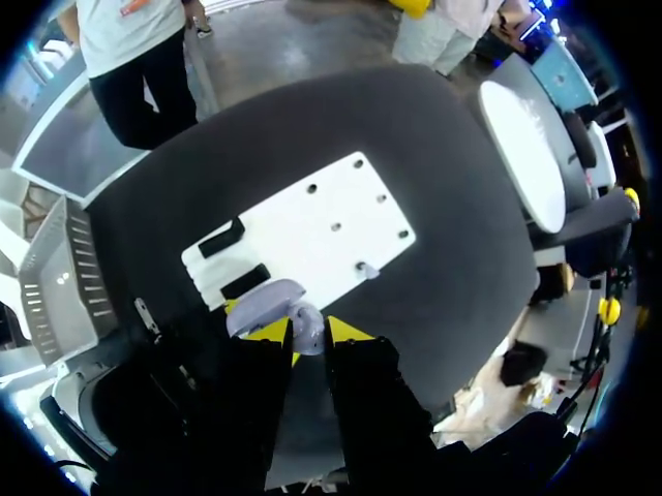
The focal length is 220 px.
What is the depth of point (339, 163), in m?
0.299
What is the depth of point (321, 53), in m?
1.164
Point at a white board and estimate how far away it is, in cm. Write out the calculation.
Position in the image: (338, 219)
Edge pixels: (269, 197), (330, 303)
Apparent size = √((330 − 269)² + (303 − 197)²) = 122 px
True size ≈ 15.8 cm
Distance from the camera = focal length × true size / apparent size = 220 × 15.8 / 122 = 28.5 cm
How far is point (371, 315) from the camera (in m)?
0.282
